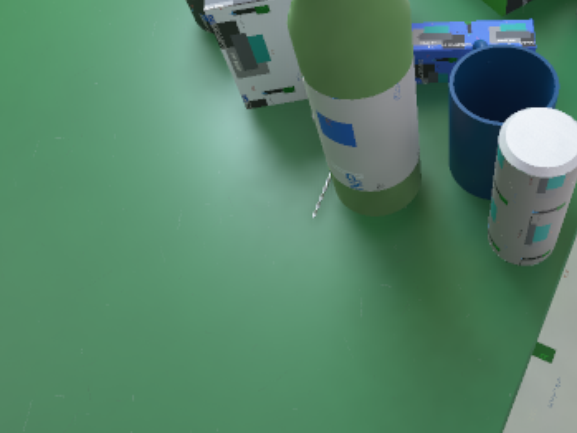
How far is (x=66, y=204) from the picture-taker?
0.570 metres

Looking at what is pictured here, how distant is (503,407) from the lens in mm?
400

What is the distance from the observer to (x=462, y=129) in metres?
0.422

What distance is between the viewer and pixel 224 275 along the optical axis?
498 millimetres

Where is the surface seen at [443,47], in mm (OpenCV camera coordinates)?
(138, -151, 509)

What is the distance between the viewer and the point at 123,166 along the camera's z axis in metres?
0.578

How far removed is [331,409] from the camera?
0.428 metres

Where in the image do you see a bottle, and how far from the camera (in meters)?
(351,27), 0.324 meters

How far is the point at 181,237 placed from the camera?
526mm

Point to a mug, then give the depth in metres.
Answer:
[491, 96], 0.474 metres

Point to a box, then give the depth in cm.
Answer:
(257, 22), 48.8 cm

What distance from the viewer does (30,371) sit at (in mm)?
496
